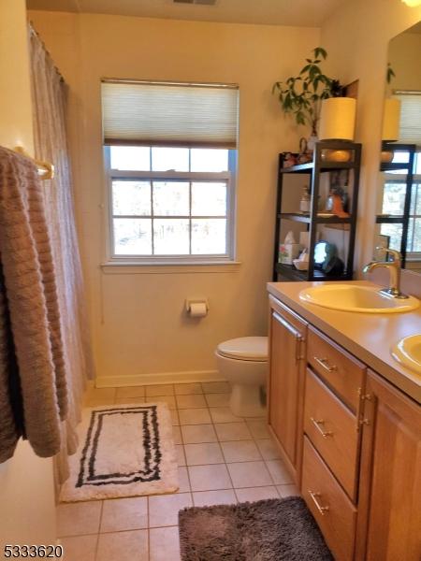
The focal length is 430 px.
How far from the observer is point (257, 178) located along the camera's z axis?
2.90 meters

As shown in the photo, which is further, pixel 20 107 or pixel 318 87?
pixel 318 87

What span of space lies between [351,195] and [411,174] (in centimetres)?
49

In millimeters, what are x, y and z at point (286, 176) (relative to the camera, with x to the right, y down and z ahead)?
(524, -717, 2932)

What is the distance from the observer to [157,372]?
3.05 metres

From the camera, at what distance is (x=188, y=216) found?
116 inches

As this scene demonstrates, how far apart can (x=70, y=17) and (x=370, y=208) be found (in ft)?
6.82

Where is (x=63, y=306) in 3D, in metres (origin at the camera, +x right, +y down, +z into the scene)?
(-0.69, 0.12, 1.99)

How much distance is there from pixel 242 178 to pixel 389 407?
2.07 metres

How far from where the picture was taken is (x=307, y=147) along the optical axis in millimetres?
2797

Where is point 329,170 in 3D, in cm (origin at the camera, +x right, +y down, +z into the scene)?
(72, -66, 257)

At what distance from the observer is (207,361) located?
3.09 meters

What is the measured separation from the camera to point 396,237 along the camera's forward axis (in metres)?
2.00

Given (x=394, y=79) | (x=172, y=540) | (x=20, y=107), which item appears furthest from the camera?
(x=394, y=79)

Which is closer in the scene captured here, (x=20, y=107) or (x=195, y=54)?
(x=20, y=107)

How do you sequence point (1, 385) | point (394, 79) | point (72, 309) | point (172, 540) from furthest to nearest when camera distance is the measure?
point (72, 309)
point (394, 79)
point (172, 540)
point (1, 385)

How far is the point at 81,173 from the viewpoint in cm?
272

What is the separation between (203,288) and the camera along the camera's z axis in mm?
2986

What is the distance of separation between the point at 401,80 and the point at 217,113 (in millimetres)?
1206

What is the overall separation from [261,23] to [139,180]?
125 centimetres

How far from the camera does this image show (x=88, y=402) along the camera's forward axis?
9.11 feet

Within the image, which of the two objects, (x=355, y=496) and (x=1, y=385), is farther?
(x=355, y=496)

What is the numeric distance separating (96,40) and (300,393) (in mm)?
2354
